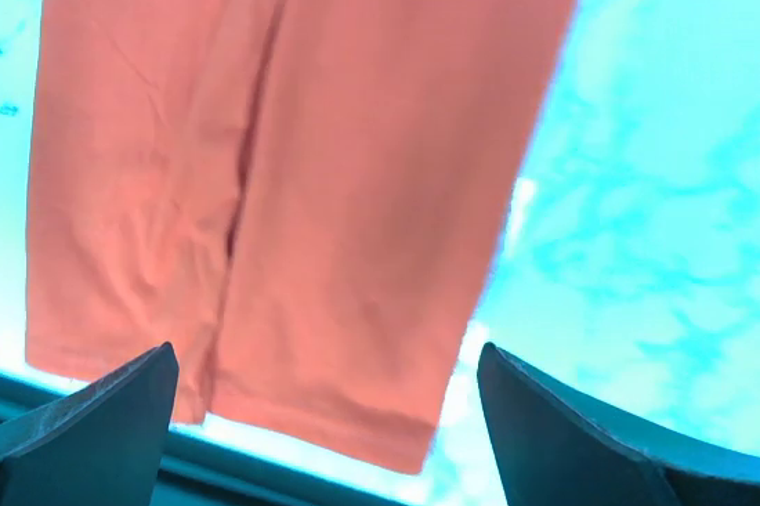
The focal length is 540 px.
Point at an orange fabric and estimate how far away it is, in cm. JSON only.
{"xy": [281, 137], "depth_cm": 22.7}
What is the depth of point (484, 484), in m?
0.260
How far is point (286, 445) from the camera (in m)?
0.274
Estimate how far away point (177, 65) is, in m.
0.226
